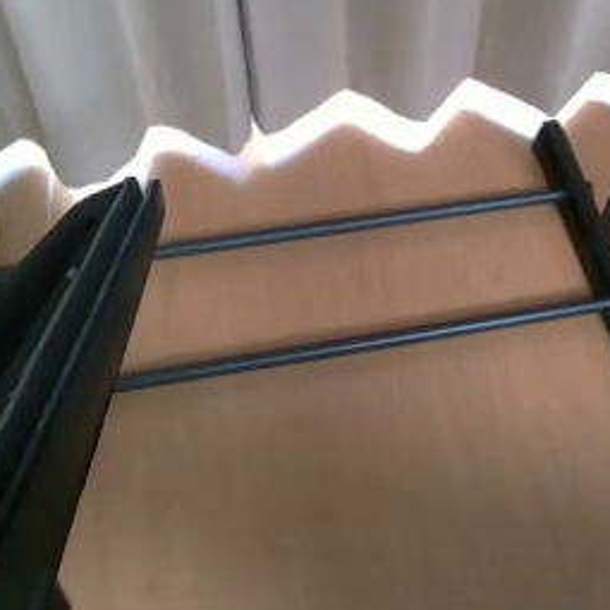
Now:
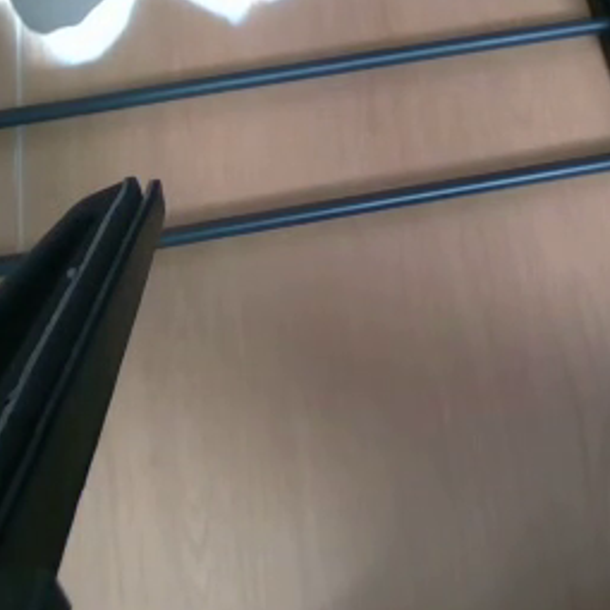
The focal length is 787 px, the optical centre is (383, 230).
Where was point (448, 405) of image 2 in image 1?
[433, 530]
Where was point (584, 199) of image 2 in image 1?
[552, 343]
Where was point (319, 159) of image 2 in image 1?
[314, 307]
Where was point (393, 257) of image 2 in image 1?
[380, 393]
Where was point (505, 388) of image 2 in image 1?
[486, 514]
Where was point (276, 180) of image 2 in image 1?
[275, 325]
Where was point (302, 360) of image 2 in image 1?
[296, 487]
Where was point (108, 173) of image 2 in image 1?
hidden
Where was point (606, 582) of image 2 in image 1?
out of view
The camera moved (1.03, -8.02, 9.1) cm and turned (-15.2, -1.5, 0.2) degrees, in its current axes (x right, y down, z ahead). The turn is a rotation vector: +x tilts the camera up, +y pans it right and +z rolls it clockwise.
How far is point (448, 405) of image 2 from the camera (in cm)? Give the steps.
Same point in image 1: (433, 530)
Lens distortion: small
Without the rotation = (433, 530) rotated by (15.2, 1.5, -0.2) degrees = (451, 308)
Parallax in y = 308 - 405 = -97 px
Pixels from centre = 308 - 230 = 78 px
Depth = (focal length * move down - pixels from centre * move ahead) / parallax = (787 * (-8.02) - 78 * 9.1) / (-97) = (-6311.74 - 709.8) / (-97) = -7021.54 / (-97) = 72.4 cm
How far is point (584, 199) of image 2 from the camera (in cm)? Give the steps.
Same point in image 1: (552, 343)
Lens distortion: small
Without the rotation = (552, 343) rotated by (15.2, 1.5, -0.2) degrees = (573, 132)
Parallax in y = 132 - 199 = -67 px
Pixels from centre = 132 - 230 = -98 px
Depth = (focal length * move down - pixels from centre * move ahead) / parallax = (787 * (-8.02) - (-98) * 9.1) / (-67) = (-6311.74 - (-891.8)) / (-67) = -5419.94 / (-67) = 80.9 cm
